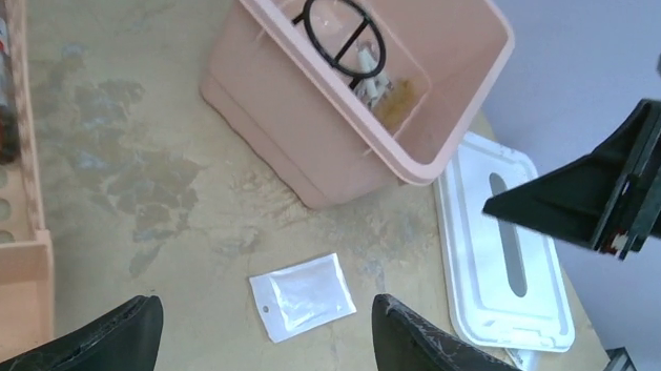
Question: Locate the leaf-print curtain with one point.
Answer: No leaf-print curtain in view

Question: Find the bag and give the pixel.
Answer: (304, 296)

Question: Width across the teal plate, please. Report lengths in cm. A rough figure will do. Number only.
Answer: Not in frame

